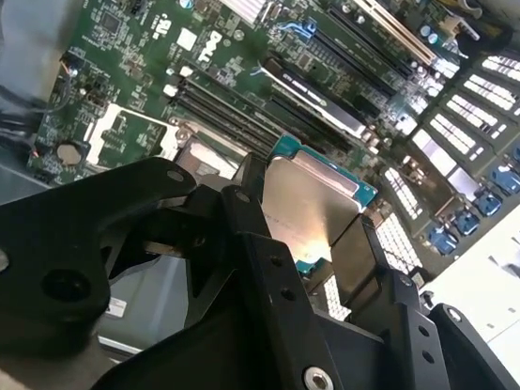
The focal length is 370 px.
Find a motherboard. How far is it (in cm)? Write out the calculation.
Position in the image: (229, 70)
Edges: (54, 87), (442, 87)
Size in pixels = 442 - 54 = 388 px
True size ≈ 33.6 cm
Depth = focal length × true size / size in pixels = 370 × 33.6 / 388 = 32.0 cm
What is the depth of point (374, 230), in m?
0.148
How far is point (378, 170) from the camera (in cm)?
37.4
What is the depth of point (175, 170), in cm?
10.8
